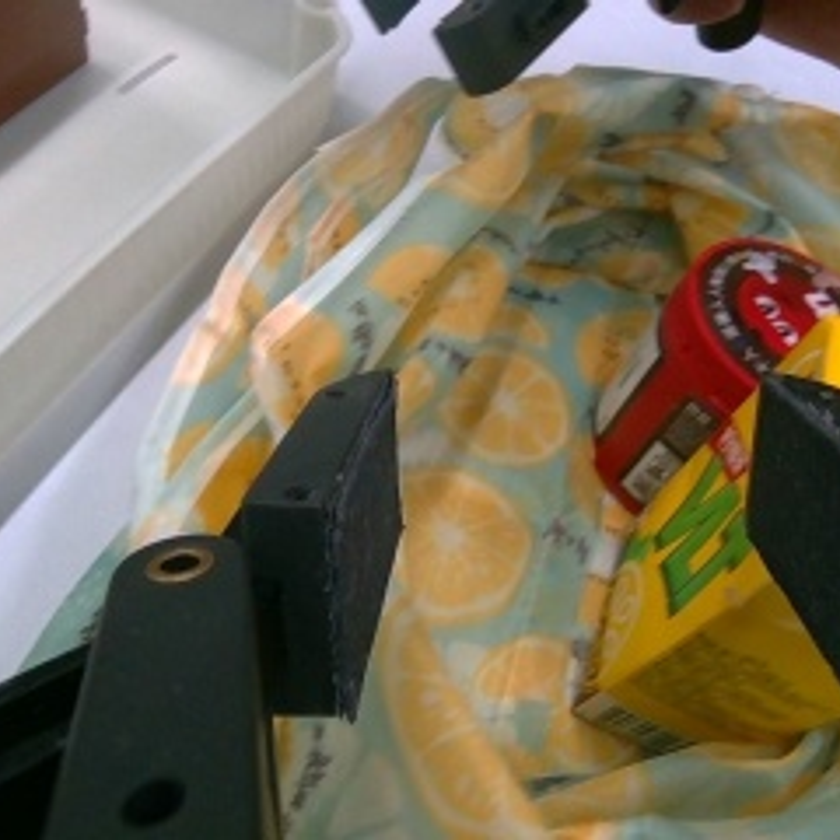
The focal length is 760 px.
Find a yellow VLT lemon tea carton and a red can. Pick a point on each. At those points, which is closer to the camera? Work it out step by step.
Yellow VLT lemon tea carton: at (708, 670), depth ≈ 16.2 cm
Red can: at (754, 292), depth ≈ 21.0 cm
Compare the depths: 16.2 < 21.0
Closer to the camera: yellow VLT lemon tea carton
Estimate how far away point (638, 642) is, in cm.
18.1
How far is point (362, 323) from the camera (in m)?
0.20
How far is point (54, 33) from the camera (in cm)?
26.1
